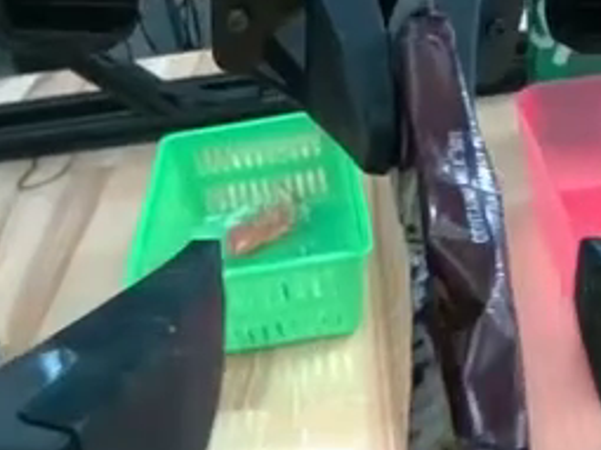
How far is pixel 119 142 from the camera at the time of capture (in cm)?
59.9

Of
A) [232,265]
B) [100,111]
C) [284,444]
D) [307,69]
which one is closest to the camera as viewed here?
[307,69]

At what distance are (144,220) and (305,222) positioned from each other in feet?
0.34

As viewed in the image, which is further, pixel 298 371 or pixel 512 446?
pixel 298 371

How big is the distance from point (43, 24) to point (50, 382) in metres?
0.15

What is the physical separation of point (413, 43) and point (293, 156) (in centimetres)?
34.4

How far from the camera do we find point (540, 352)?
343mm

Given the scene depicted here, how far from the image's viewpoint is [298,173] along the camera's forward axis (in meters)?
0.47

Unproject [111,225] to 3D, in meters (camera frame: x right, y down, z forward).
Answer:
(-0.120, -0.001, 0.503)

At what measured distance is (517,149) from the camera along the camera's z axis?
0.49 m

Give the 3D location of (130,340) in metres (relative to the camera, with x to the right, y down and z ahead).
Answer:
(-0.016, 0.011, 0.075)

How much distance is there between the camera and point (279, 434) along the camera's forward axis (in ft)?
1.09

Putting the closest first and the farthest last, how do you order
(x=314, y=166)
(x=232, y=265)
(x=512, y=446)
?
(x=512, y=446), (x=232, y=265), (x=314, y=166)

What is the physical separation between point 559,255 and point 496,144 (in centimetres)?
15.7

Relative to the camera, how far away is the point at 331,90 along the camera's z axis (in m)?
0.14

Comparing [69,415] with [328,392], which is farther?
[328,392]

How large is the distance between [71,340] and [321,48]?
3.28 inches

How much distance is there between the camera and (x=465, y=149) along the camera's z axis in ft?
0.35

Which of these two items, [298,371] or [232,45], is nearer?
[232,45]

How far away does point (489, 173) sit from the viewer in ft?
0.35

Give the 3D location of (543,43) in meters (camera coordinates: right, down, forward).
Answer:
(0.144, -0.107, 0.436)

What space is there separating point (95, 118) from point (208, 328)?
537mm

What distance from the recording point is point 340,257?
33.4 cm
